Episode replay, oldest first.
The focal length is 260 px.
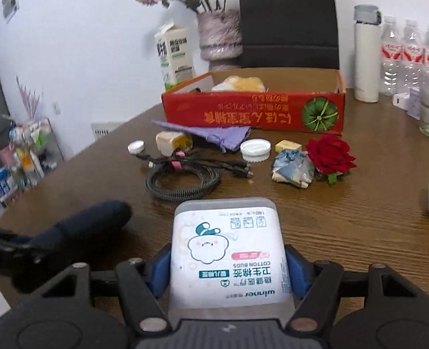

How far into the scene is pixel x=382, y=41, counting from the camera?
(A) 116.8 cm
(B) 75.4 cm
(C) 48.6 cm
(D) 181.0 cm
C
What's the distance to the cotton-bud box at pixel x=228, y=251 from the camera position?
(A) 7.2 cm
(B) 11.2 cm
B
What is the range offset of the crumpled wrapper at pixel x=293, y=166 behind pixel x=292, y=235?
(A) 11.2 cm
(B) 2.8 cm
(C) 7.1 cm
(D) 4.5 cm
D
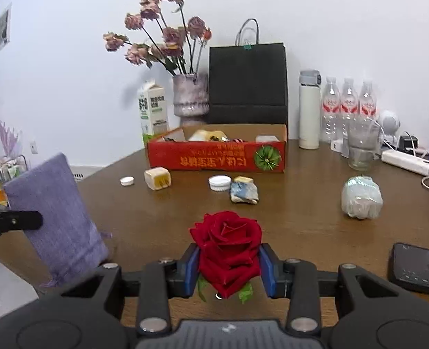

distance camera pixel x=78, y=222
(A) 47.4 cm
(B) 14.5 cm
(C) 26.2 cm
C
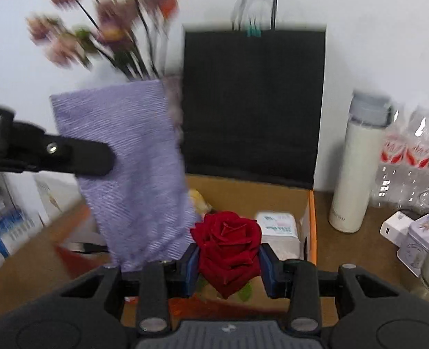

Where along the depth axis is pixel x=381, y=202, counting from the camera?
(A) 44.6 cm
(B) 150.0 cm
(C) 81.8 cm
A
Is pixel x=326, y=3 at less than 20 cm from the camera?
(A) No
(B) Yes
A
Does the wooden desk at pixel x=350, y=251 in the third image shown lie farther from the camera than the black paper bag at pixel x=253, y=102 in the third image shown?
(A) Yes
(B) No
B
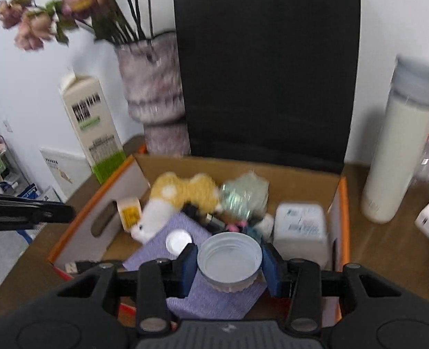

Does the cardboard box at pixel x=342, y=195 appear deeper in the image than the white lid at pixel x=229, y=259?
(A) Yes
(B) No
A
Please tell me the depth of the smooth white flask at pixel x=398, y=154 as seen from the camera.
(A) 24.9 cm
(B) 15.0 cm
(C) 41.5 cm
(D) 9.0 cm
A
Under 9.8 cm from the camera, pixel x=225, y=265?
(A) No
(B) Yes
A
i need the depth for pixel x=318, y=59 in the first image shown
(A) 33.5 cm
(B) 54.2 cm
B
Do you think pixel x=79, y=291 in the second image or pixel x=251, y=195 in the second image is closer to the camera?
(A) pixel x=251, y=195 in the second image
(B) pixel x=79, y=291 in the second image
B
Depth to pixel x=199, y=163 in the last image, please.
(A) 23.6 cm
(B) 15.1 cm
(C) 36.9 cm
C
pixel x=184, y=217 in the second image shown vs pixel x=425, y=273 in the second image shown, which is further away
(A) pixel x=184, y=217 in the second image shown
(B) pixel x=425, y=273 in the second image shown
A
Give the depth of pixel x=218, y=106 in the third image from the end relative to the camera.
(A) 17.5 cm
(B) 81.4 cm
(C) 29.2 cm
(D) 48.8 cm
B
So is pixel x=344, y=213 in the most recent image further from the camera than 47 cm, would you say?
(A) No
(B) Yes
A
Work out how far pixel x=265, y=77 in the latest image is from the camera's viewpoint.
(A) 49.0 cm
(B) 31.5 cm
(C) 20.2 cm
B
